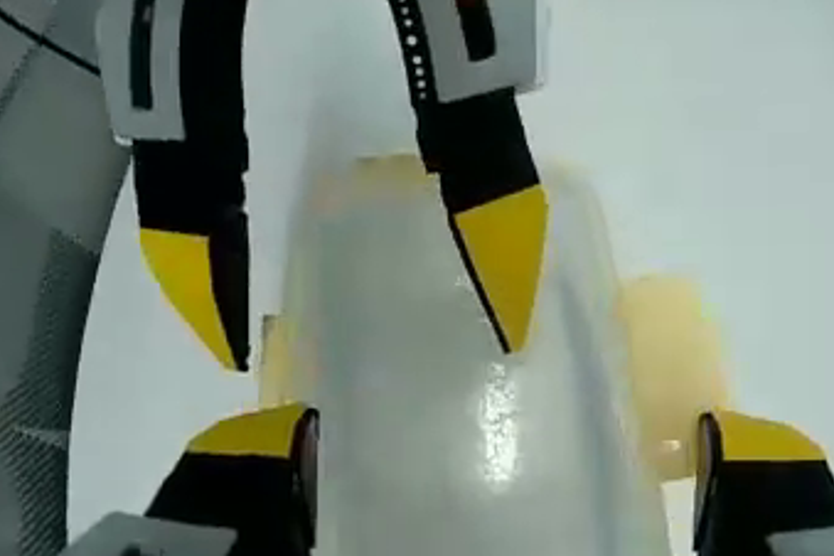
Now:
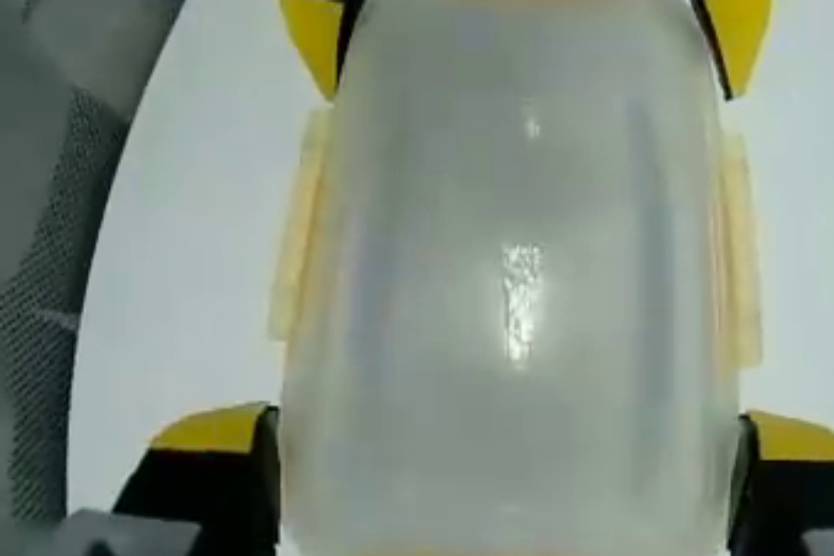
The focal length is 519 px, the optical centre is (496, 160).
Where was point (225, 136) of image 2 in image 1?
hidden
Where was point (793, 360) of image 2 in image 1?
[672, 281]
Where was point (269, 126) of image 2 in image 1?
hidden
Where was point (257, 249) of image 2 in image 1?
hidden
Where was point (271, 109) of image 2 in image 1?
hidden
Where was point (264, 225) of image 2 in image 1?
hidden
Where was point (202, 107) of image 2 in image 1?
hidden
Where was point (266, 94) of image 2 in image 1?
hidden
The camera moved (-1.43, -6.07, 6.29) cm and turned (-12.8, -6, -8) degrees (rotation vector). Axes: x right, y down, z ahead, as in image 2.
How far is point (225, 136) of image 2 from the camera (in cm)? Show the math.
Same point in image 1: hidden, so can't triangulate
Depth ≈ 22.0 cm
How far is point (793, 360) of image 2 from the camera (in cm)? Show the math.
Same point in image 1: (672, 281)
Lens distortion: too large to triangulate
Depth ≈ 17.1 cm
